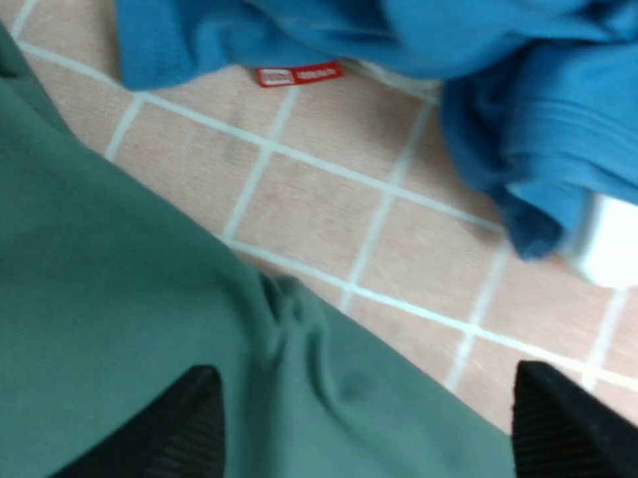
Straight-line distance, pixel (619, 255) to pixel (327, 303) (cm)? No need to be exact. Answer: About 9 cm
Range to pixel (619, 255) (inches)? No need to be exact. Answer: About 7 in
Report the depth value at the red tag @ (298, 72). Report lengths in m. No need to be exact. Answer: About 0.20 m
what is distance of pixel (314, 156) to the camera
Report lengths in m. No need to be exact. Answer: About 0.21 m
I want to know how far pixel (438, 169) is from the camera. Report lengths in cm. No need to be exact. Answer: About 21 cm
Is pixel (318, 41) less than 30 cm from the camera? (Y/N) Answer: Y
